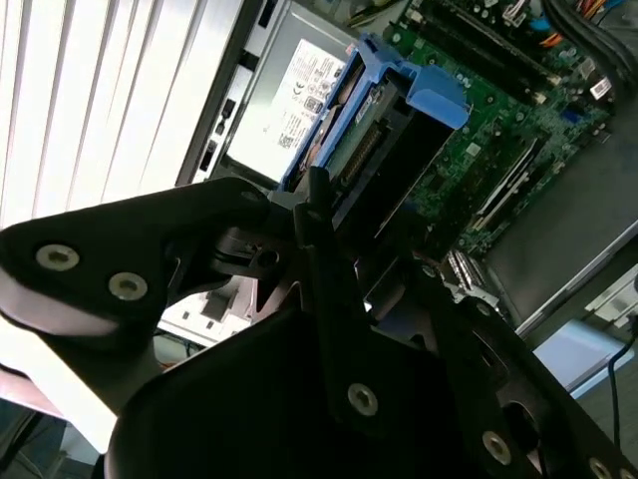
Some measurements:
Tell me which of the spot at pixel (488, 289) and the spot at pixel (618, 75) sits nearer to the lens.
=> spot at pixel (618, 75)
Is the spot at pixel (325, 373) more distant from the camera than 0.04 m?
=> yes
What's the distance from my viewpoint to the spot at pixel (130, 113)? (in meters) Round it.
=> 0.45
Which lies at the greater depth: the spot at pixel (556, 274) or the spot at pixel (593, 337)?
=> spot at pixel (593, 337)
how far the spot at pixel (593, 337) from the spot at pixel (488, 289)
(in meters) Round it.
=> 0.25
